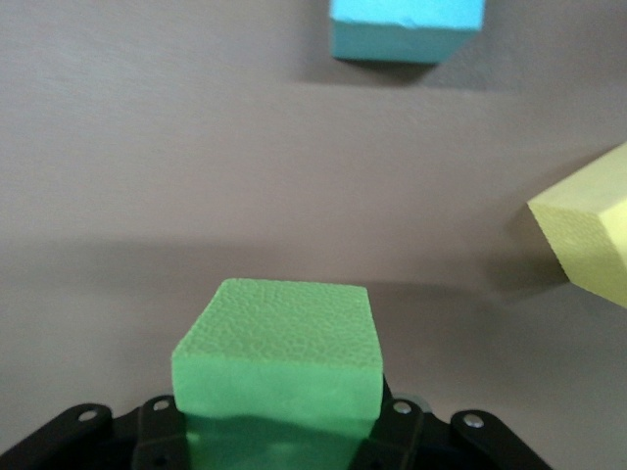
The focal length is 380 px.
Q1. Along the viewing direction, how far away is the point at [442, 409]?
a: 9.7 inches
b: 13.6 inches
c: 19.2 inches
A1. a

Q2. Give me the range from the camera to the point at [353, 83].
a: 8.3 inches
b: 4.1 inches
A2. a

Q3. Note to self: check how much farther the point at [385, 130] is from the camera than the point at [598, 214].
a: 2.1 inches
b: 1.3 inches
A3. a

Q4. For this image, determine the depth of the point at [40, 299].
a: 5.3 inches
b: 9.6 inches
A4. b

